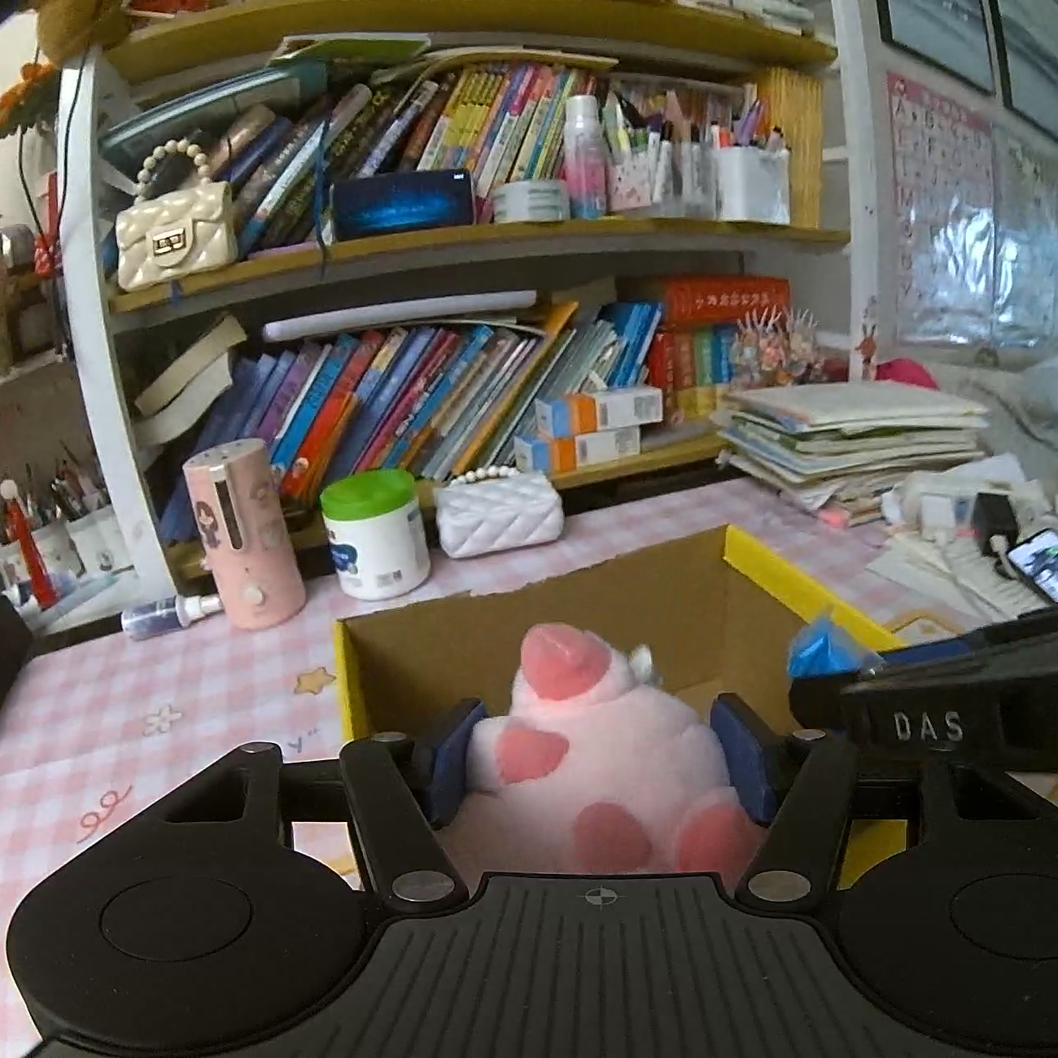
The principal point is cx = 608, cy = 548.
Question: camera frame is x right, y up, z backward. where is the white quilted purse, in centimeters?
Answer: [-10.4, 4.7, -59.3]

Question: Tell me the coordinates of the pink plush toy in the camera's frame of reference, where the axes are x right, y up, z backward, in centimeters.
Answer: [-0.2, -3.9, -11.2]

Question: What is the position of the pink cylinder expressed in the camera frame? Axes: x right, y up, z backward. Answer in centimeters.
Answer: [-31.8, 2.1, -46.8]

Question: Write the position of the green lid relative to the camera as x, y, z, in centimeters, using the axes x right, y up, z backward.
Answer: [-21.1, 5.9, -51.6]

